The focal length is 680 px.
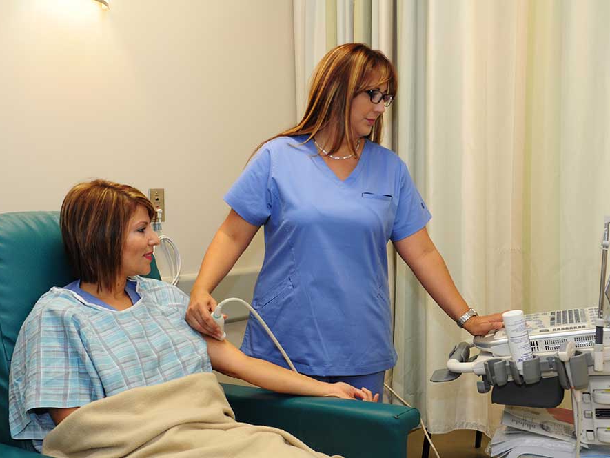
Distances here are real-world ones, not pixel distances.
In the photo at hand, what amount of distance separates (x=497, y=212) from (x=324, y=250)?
833 mm

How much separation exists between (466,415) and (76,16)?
1.78m

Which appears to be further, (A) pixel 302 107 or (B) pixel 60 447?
(A) pixel 302 107

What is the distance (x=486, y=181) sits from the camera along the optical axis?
2250mm

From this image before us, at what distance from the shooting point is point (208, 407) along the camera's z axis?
1.44m

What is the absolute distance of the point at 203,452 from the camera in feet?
4.13

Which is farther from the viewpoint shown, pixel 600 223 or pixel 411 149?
pixel 411 149

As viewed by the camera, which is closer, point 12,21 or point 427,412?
point 12,21

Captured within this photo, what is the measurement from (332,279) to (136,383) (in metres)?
0.54

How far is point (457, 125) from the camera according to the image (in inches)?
89.7

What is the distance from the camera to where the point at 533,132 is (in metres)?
2.22

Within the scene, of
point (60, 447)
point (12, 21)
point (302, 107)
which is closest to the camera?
point (60, 447)

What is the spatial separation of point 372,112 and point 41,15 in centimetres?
97

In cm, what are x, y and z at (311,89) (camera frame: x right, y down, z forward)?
(2, -37, 177)

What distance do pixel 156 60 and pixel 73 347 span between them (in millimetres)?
1159

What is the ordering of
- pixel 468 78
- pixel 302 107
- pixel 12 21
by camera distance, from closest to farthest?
1. pixel 12 21
2. pixel 468 78
3. pixel 302 107

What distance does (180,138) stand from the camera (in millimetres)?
2280

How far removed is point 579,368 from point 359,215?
2.06 feet

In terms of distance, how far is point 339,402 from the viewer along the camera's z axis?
1.47 metres

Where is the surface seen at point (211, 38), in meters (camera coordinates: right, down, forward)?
(-0.33, -0.67, 2.38)

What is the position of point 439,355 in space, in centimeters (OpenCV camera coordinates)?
(46, 44, 234)

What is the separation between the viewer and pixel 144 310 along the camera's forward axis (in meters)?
1.55

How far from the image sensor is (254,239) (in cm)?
259
